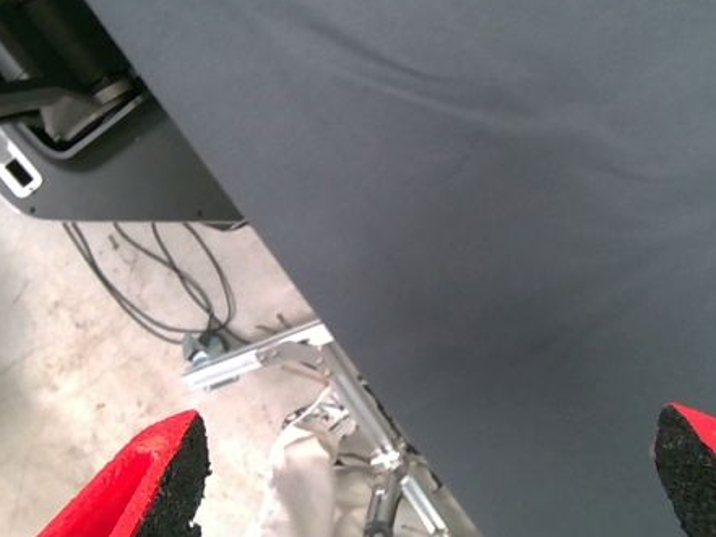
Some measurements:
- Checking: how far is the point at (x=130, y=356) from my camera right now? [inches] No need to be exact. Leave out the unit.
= 60
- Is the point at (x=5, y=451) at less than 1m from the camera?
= no
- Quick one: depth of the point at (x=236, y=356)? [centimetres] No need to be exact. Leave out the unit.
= 129
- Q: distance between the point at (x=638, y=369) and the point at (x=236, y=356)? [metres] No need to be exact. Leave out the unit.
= 1.12
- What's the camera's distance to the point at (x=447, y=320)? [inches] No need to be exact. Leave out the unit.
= 10
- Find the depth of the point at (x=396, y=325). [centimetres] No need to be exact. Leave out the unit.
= 25
